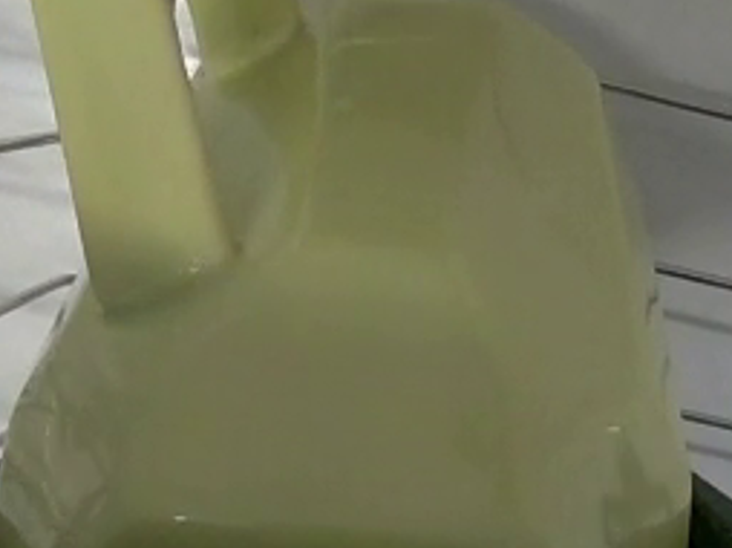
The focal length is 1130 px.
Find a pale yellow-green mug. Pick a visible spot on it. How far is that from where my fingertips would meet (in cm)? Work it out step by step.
Where the fingertips would meet: at (351, 485), depth ≈ 14.9 cm
Pale yellow-green mug: at (347, 480), depth ≈ 9.2 cm
Ahead = object depth - fingertip depth = 9.2 - 14.9 = -5.7 cm
Right of the fingertips ≈ 0.2 cm
Down from the fingertips ≈ -0.7 cm
Total distance = sqrt(ahead^2 + right^2 + down^2) = sqrt((-5.7)^2 + 0.2^2 + (-0.7)^2) = 5.7 cm
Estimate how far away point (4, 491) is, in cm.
10.4
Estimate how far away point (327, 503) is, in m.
0.090
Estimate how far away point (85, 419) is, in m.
0.099
